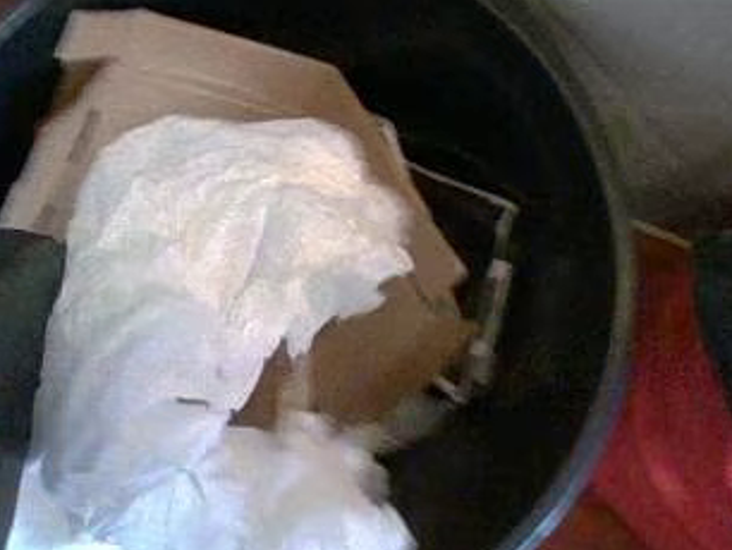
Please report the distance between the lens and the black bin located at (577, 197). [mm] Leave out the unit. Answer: 397
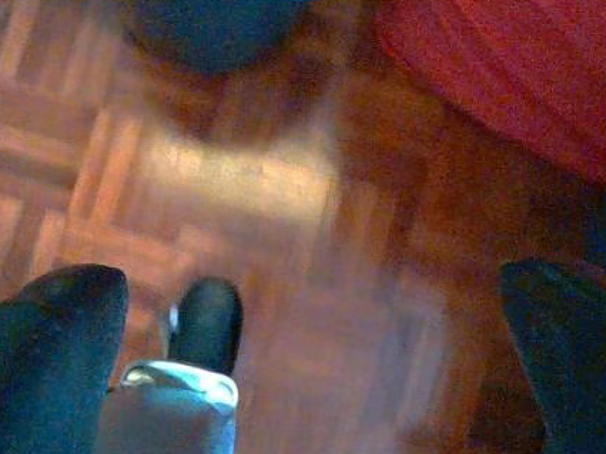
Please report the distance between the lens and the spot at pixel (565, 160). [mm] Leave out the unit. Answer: 545
